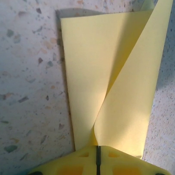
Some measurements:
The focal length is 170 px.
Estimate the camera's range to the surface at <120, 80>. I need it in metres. 0.091 m
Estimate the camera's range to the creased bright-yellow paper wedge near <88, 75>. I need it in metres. 0.075 m
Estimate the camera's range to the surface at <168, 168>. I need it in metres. 0.285 m
